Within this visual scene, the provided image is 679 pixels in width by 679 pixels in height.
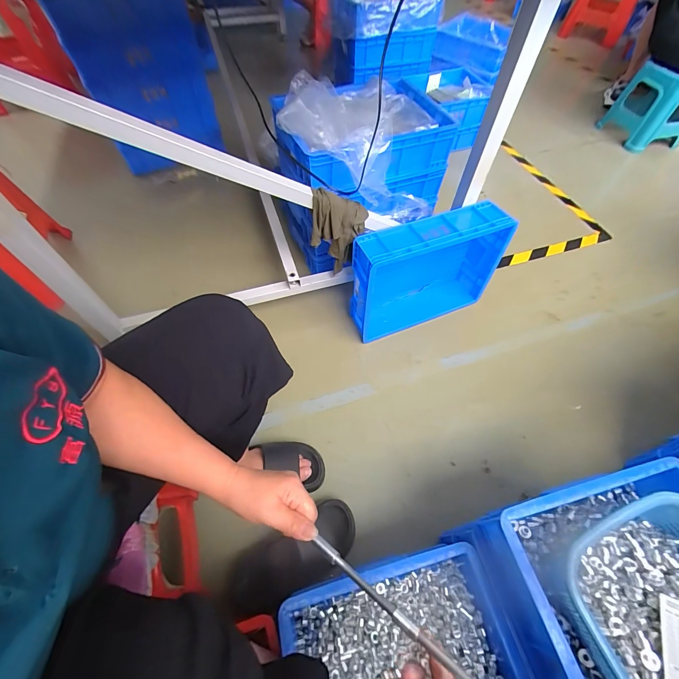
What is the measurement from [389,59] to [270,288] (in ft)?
4.02

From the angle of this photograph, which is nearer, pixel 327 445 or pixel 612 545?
pixel 612 545

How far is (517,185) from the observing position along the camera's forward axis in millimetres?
1360

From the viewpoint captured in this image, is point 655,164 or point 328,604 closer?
point 328,604

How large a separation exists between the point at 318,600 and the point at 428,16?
1797 millimetres

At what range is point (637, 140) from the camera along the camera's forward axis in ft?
4.88

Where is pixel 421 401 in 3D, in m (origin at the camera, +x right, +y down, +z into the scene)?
(0.216, 0.164, 0.866)

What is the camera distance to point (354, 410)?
851 mm

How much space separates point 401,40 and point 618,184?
116.4 centimetres

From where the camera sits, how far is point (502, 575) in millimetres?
475

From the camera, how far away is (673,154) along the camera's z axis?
1537mm

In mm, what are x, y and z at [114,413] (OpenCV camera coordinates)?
(-233, 77, 341)

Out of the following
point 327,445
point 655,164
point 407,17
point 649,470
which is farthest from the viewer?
point 655,164

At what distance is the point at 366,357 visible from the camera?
3.029ft

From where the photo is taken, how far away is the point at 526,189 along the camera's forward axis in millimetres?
1356

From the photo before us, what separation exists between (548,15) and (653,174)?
144.7 centimetres

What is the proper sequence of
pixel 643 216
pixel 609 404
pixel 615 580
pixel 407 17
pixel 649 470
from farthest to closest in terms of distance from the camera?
pixel 643 216 > pixel 407 17 > pixel 609 404 > pixel 649 470 > pixel 615 580

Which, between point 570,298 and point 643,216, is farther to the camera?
point 643,216

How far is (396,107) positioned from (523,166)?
826mm

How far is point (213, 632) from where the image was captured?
246mm

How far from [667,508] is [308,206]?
75.2cm

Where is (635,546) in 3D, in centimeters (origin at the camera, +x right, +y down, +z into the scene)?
(41.7, 29.2, 46.3)

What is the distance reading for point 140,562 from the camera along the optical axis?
0.47m
